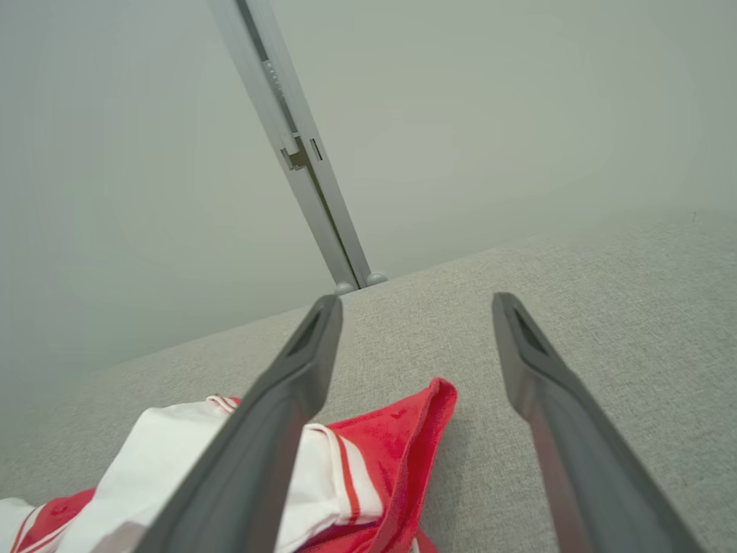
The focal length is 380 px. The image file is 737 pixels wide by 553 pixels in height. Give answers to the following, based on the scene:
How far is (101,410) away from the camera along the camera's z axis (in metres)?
0.376

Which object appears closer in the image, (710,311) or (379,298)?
(710,311)

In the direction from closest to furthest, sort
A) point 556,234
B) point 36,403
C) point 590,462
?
point 590,462, point 556,234, point 36,403

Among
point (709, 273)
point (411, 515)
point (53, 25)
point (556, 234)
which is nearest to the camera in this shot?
point (411, 515)

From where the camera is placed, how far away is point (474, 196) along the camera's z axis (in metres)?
0.653

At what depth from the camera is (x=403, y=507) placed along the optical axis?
0.155 meters

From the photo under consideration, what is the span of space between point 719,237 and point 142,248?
81.1cm

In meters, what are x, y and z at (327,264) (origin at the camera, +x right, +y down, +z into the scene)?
(-0.075, -0.022, 0.724)

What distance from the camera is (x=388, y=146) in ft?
2.025

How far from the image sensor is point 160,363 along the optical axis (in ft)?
1.410

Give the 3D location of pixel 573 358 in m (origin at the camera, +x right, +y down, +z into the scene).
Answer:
(0.132, 0.053, 0.233)

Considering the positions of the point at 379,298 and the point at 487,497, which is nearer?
the point at 487,497

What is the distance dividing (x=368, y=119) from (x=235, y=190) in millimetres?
252

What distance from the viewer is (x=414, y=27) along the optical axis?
539 mm

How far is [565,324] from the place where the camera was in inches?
10.26

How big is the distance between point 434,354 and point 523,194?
47.8 centimetres

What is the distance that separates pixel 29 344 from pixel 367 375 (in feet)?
2.787

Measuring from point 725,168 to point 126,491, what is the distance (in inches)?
36.24

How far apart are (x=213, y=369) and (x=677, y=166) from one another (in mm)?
790

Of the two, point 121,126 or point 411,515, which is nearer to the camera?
point 411,515

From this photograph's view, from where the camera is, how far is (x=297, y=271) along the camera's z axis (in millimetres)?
728

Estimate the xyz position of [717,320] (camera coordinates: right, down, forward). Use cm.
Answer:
(22.3, 2.8, 21.9)

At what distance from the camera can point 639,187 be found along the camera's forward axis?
63.8cm
